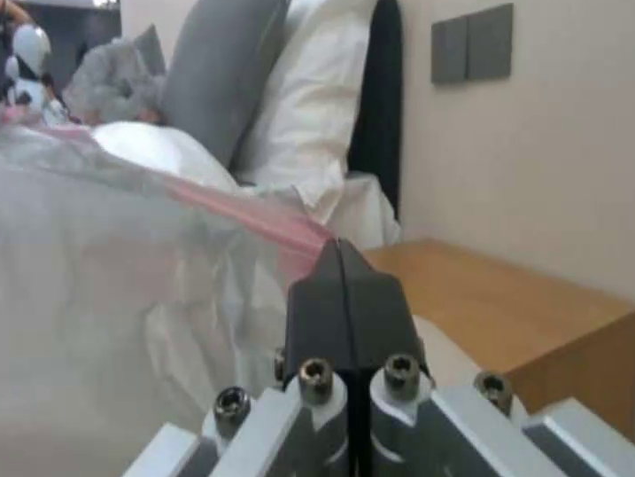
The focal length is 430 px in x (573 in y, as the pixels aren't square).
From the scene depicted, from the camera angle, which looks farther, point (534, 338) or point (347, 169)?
point (347, 169)

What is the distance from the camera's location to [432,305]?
0.582m

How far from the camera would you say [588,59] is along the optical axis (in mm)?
613

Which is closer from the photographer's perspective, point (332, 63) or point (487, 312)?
point (487, 312)

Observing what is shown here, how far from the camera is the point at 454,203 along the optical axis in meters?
0.843

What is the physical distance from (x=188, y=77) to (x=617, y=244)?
2.513ft

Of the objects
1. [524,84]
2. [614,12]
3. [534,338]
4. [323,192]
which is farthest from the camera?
[323,192]

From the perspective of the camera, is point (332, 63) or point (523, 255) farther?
point (332, 63)

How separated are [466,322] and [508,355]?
7.5 cm

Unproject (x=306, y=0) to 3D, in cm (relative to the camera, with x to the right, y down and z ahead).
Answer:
(-2.2, -37.4, 89.6)

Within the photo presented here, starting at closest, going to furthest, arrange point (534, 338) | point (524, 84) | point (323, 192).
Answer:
point (534, 338), point (524, 84), point (323, 192)

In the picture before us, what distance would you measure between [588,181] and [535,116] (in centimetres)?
11.2

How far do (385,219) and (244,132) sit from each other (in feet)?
1.102

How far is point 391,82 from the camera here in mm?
918

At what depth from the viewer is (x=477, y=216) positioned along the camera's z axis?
0.800 meters

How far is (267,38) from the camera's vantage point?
33.71 inches

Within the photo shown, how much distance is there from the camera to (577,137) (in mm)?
636

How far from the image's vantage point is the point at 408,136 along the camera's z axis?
931 mm

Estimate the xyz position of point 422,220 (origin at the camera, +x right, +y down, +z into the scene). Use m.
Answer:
(0.223, -0.029, 0.921)

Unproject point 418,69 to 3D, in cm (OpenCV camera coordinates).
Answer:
(20.8, -26.2, 89.0)

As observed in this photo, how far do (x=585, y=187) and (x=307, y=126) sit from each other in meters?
0.486

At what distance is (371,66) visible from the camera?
0.916 meters

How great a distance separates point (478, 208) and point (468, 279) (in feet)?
0.545
